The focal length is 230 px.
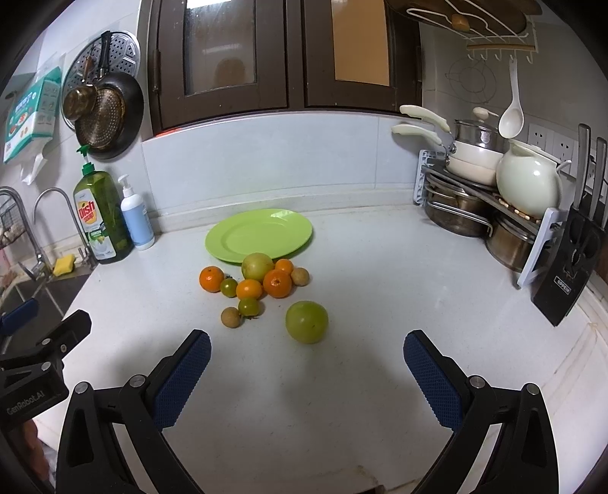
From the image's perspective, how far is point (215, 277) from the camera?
0.332 m

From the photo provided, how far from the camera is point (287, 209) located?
1.865ft

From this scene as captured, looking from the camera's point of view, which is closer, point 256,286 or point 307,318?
point 307,318

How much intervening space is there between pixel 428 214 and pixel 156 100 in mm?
774

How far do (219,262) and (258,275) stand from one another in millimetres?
123

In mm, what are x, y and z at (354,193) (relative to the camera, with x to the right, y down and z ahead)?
(121, -173, 578)

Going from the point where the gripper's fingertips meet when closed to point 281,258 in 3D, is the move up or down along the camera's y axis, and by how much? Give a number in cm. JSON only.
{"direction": "up", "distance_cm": 4.2}

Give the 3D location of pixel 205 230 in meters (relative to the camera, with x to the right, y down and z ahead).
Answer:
(-0.244, -0.073, 0.521)

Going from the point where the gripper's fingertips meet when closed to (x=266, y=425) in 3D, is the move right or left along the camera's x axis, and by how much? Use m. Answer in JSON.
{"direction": "left", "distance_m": 0.041}

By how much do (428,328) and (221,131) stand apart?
54.7 cm

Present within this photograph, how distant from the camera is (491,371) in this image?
202mm

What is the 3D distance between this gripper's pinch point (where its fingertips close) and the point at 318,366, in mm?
139

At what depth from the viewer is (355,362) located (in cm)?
24.4

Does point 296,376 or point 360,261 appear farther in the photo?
point 360,261

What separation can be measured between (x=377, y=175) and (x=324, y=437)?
1.926ft

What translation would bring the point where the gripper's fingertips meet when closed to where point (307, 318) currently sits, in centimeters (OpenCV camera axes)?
(-0.1, 2.5, 12.0)

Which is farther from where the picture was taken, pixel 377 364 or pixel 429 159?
pixel 429 159

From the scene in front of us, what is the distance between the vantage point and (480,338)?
0.248m

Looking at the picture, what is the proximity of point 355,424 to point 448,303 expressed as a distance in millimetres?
230

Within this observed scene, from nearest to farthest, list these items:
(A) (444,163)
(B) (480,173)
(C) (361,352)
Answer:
(C) (361,352) → (B) (480,173) → (A) (444,163)

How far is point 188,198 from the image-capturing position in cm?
51.3

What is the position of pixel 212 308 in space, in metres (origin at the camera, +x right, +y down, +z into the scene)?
(-0.139, 0.069, 0.318)

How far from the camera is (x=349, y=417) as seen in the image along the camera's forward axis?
19.0 cm

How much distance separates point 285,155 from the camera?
1.664 ft

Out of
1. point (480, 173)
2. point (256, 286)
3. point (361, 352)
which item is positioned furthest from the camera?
point (480, 173)

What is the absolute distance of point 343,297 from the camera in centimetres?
33.3

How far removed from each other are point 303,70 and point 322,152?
0.773ft
